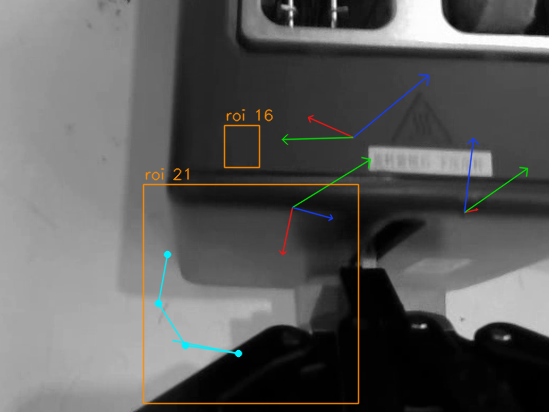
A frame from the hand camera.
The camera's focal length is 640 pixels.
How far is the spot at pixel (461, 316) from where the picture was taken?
Approximately 31 centimetres.
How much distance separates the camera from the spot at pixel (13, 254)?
Approximately 30 centimetres.
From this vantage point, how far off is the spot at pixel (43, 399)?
Approximately 29 centimetres.
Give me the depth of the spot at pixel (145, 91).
Approximately 33 centimetres.
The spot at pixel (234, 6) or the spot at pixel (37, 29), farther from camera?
The spot at pixel (37, 29).
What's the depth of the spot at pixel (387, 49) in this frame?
Approximately 17 centimetres.
